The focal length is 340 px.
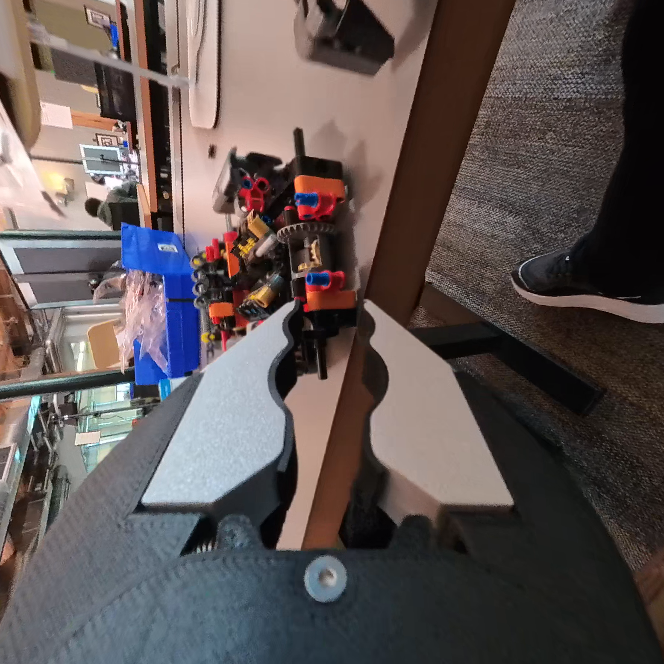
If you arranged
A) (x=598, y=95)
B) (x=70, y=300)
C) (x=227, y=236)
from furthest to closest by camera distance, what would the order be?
(x=70, y=300)
(x=598, y=95)
(x=227, y=236)

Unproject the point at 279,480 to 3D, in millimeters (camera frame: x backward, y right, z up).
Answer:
(-70, -11, -31)

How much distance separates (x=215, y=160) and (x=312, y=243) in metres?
0.294

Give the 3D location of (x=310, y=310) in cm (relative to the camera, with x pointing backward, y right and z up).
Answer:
(-14.7, -0.9, 0.9)

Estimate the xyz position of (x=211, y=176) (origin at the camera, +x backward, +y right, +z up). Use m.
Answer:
(-0.402, -0.141, 0.181)

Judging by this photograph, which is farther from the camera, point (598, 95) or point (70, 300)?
point (70, 300)

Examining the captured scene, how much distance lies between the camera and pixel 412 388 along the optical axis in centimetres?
8.8

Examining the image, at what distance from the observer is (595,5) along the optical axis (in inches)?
27.71

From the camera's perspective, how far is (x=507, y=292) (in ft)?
2.980

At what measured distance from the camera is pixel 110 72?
289.8 centimetres

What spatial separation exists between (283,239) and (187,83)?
0.374m

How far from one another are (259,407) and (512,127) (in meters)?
1.053

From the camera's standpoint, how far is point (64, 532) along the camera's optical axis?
0.188 feet

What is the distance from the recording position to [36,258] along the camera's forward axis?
75.9cm

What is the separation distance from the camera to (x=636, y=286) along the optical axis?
1.751ft

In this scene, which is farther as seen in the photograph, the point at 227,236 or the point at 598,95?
the point at 598,95

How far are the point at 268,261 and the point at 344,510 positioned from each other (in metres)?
0.186

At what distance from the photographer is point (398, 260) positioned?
0.151m

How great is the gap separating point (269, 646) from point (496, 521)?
4.1 cm

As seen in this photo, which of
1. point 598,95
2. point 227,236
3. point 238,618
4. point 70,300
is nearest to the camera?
point 238,618

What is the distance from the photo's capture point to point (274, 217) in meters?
0.177

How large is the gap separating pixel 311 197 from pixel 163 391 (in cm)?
40.3

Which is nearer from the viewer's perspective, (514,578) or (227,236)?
(514,578)
